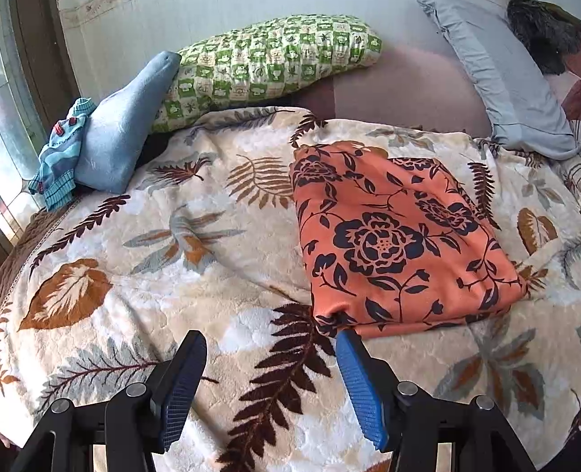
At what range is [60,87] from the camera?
72.2 cm

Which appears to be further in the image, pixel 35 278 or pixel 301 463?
pixel 35 278

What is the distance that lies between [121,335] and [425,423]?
310 millimetres

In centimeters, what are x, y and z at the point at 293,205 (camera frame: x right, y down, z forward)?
(0.5, -4.7, 43.2)

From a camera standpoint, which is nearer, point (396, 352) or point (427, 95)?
point (396, 352)

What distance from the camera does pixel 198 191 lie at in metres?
0.473

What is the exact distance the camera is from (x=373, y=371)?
0.274ft

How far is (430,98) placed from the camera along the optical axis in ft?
2.122

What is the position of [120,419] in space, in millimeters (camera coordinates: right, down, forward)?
(-46, 49, 55)

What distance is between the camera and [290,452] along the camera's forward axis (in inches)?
7.14

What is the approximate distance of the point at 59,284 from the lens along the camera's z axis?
0.317 m

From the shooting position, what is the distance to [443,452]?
6.42 inches

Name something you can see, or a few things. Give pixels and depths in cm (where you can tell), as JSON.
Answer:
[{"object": "green checked pillow", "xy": [271, 61], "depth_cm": 55.6}, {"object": "grey-blue pillow", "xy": [506, 75]}, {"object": "striped blue garment", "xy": [60, 152], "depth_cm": 41.1}, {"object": "light blue cloth", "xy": [122, 129], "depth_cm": 46.6}, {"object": "leaf-patterned blanket", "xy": [176, 269], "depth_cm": 33.1}]

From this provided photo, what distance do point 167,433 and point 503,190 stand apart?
2.214 feet

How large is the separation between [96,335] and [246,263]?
0.683ft

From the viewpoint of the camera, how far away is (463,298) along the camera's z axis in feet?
0.764

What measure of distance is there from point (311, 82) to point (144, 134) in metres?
0.411
